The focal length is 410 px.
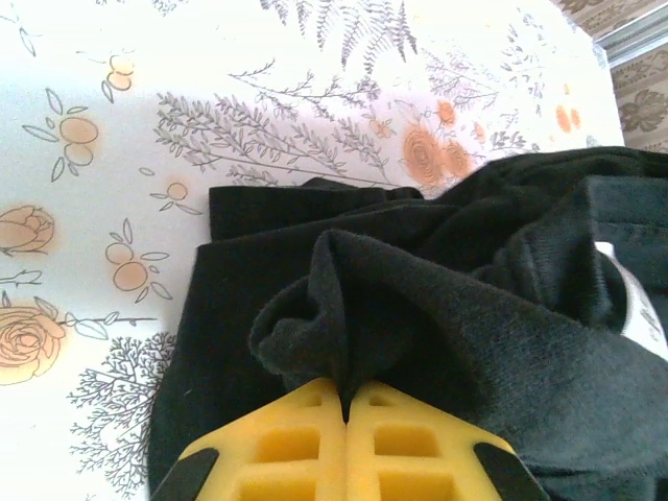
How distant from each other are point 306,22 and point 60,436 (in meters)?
0.24

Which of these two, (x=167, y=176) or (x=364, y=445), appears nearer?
(x=364, y=445)

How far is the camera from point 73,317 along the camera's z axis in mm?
148

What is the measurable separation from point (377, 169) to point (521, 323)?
19.3cm

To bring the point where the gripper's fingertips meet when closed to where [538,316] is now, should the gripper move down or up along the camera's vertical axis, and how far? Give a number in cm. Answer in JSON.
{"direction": "up", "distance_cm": 2.1}

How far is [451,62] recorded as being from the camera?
0.34m

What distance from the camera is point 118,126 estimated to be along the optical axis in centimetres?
17.0

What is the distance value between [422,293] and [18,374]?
0.14m

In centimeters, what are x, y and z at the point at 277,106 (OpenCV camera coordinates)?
(-3.3, -7.9, 22.2)

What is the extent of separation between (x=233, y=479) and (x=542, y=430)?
65 millimetres

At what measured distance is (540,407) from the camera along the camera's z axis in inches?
3.28

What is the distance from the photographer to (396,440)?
72 mm

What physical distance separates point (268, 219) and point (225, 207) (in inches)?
0.81

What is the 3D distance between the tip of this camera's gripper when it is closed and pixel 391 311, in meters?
0.02

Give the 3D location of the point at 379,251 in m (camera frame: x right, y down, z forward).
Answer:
(0.010, 0.000, 0.095)

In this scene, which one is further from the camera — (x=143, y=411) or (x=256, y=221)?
(x=256, y=221)

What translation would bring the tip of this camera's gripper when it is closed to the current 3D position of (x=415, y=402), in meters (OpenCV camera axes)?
(0.013, -0.005, -0.016)

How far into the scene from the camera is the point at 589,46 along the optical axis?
58.1 centimetres

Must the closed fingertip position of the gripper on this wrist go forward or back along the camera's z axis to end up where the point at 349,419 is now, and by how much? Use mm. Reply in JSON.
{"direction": "back", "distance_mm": 21}

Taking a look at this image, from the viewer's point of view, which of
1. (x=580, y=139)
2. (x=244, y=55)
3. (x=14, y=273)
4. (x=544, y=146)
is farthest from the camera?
(x=580, y=139)

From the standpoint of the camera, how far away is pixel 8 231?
141mm

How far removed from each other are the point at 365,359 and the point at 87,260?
0.12 metres

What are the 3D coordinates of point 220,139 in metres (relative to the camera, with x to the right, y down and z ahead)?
(-0.057, -0.055, 0.198)

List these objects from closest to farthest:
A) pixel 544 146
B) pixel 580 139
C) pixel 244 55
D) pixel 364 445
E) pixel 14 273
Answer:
1. pixel 364 445
2. pixel 14 273
3. pixel 244 55
4. pixel 544 146
5. pixel 580 139

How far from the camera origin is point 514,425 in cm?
8.4

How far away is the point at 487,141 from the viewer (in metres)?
0.36

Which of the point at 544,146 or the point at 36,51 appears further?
the point at 544,146
